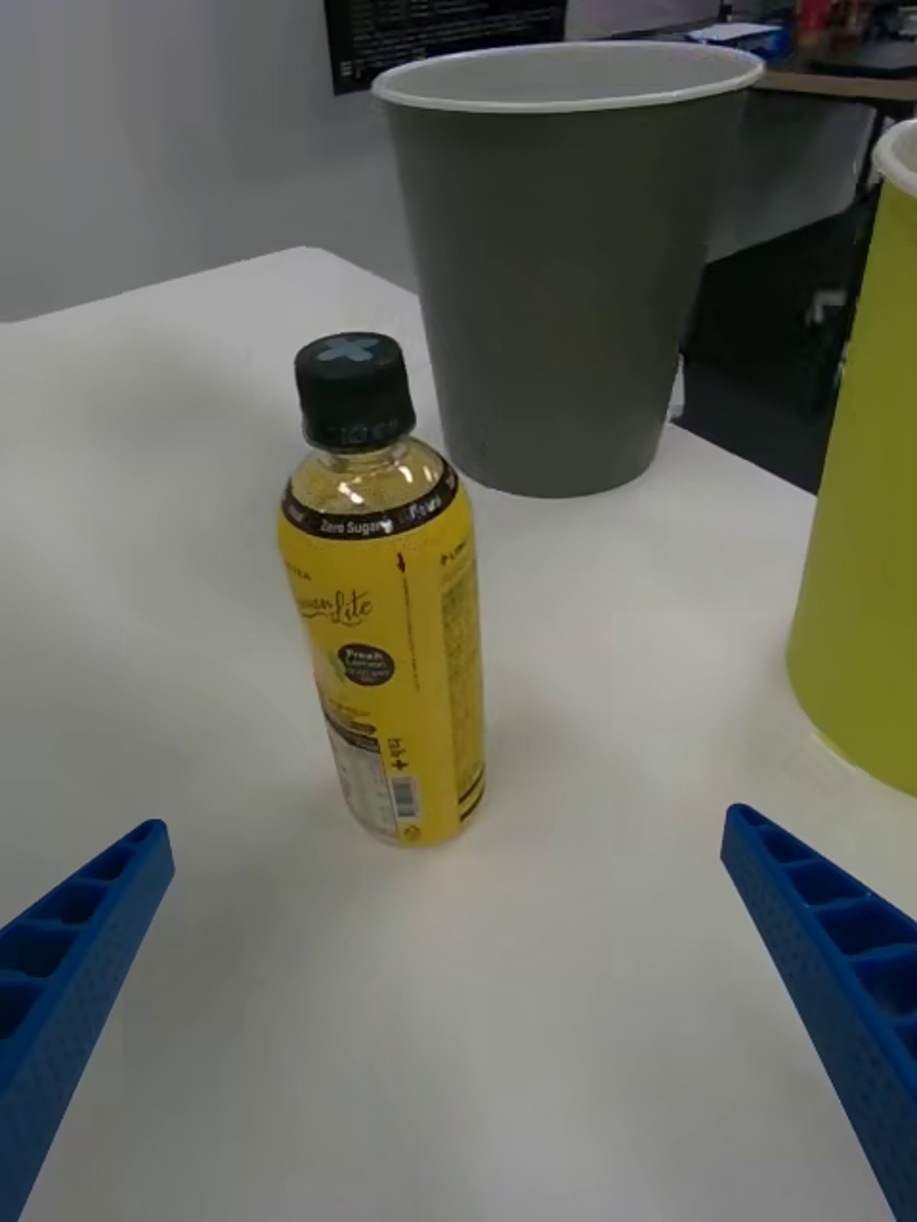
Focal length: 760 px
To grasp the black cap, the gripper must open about 2.9 cm.
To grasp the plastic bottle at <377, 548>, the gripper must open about 5.8 cm.
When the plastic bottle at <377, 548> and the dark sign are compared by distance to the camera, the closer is the plastic bottle.
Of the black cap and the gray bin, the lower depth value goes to the black cap.
